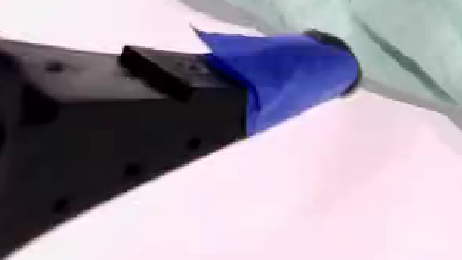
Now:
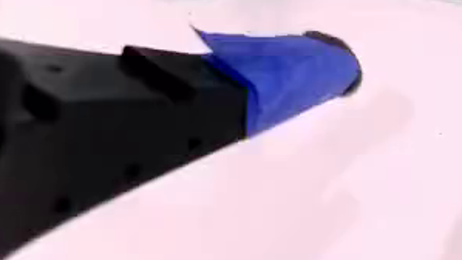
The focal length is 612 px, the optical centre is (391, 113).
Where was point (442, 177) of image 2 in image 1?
out of view
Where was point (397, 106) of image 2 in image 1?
out of view
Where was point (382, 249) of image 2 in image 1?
out of view
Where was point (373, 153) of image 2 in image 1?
out of view
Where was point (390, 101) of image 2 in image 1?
out of view
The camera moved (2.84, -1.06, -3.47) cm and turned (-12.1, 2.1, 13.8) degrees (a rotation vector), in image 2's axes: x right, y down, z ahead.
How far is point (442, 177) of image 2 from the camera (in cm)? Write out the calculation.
Same point in image 1: out of view, so can't triangulate
Depth: about 17.2 cm
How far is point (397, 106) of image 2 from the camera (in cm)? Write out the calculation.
Same point in image 1: out of view, so can't triangulate
Depth: about 18.3 cm
